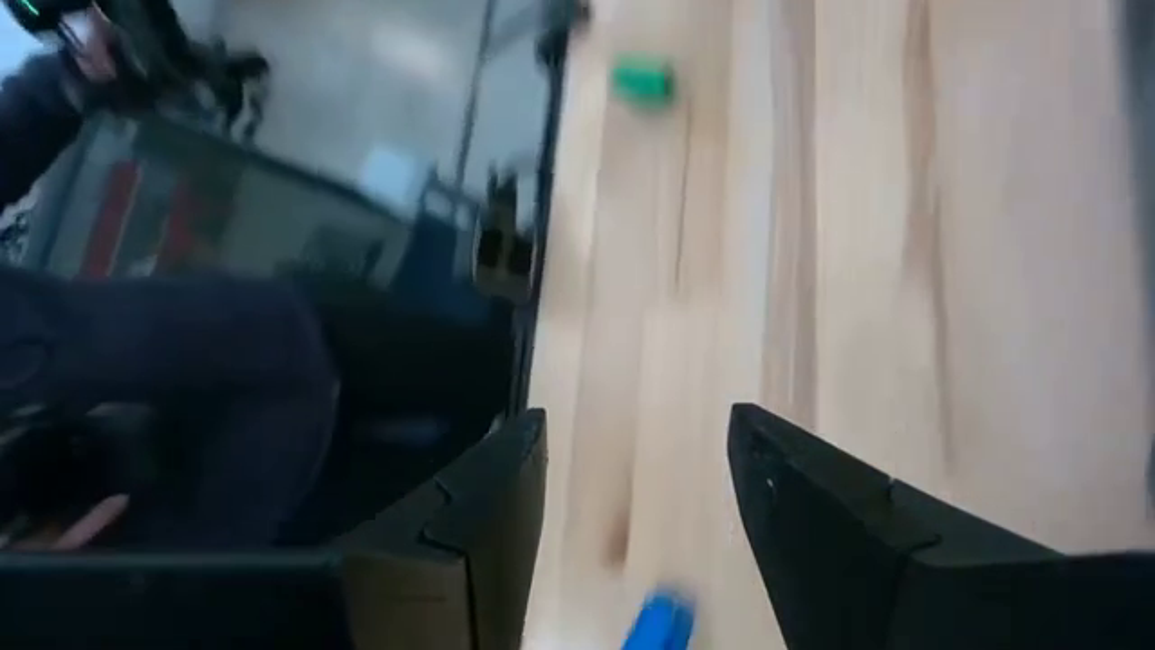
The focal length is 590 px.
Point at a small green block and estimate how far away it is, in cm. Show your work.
Position in the image: (643, 74)
Opposite edges: (612, 82), (674, 82)
Apparent span = 674 - 612 = 62 px
Actual span ~ 3.5 cm
Depth = focal length * actual span / apparent span = 590 * 3.5 / 62 = 33.3 cm
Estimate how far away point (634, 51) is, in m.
0.371
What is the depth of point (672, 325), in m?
0.296
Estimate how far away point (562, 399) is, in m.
0.344
